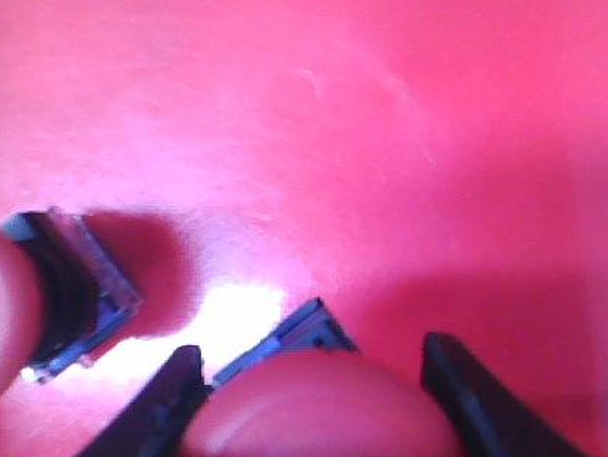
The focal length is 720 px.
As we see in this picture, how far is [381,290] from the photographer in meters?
0.205

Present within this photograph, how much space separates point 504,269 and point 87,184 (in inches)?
4.81

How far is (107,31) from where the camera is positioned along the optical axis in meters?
0.213

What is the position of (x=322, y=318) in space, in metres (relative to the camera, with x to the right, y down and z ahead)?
(0.004, 0.021, 0.168)

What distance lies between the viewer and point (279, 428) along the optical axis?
0.280ft

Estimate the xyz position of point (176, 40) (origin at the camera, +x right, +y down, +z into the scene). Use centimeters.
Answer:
(-3.8, -5.6, 21.2)

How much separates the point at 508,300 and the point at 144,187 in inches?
4.28

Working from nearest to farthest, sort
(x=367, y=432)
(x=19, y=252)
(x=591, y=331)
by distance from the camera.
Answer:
(x=367, y=432), (x=19, y=252), (x=591, y=331)

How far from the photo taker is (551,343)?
202 mm

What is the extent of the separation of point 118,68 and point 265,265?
0.073 meters

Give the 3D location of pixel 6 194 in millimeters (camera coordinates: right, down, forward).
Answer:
(-87, -10, 212)

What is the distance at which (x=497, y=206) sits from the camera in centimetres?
20.5

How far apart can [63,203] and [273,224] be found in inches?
2.42

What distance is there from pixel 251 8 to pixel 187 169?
0.051 m

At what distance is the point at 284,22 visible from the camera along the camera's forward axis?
0.211 metres

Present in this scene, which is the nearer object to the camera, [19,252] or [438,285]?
[19,252]

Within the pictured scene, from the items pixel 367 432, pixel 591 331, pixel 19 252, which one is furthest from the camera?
pixel 591 331

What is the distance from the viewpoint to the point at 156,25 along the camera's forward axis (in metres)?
0.213

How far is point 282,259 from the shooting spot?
0.681 feet

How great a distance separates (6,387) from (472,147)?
0.444ft

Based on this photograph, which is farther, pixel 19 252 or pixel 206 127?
pixel 206 127

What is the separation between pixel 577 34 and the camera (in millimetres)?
206
